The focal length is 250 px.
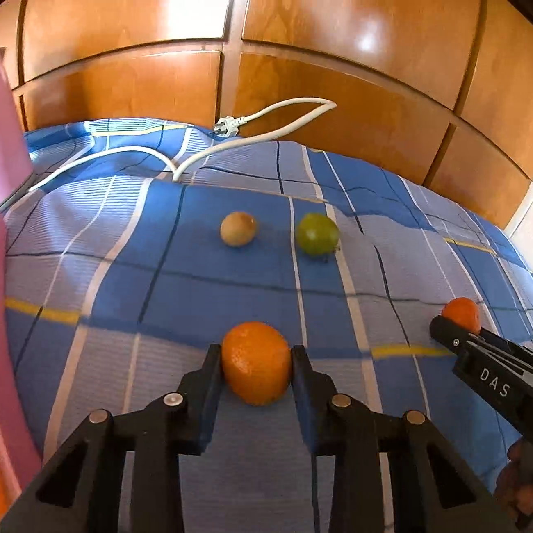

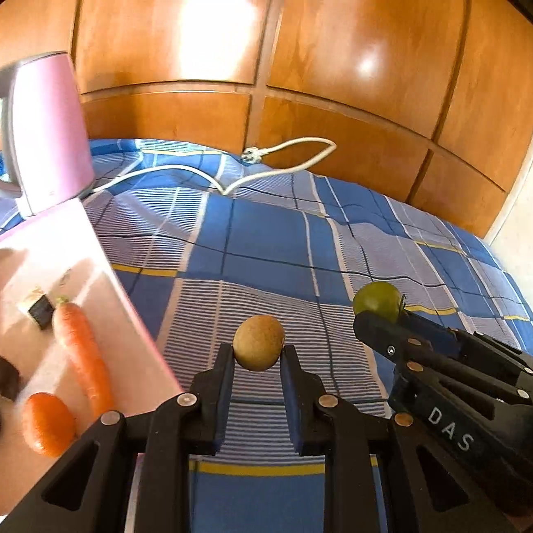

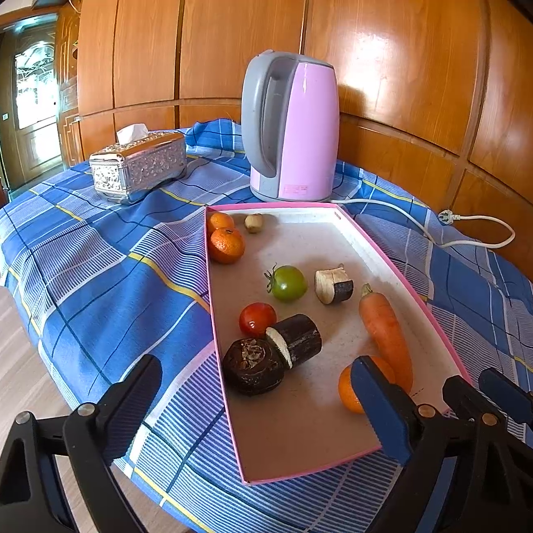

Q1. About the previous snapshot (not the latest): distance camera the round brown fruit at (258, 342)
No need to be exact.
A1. 11 centimeters

